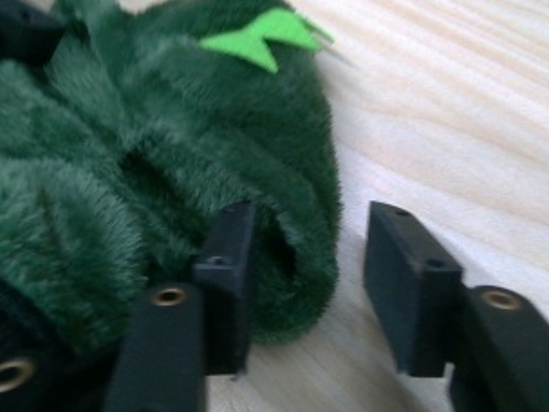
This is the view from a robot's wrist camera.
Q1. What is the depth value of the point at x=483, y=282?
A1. ~11 cm

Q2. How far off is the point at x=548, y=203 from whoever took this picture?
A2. ~12 cm

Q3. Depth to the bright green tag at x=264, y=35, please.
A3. ~10 cm

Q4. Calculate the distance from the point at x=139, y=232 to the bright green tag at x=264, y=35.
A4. ~6 cm

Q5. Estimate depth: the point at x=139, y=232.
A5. ~9 cm

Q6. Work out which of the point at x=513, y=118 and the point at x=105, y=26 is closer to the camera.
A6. the point at x=105, y=26

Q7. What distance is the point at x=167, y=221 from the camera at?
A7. ~9 cm

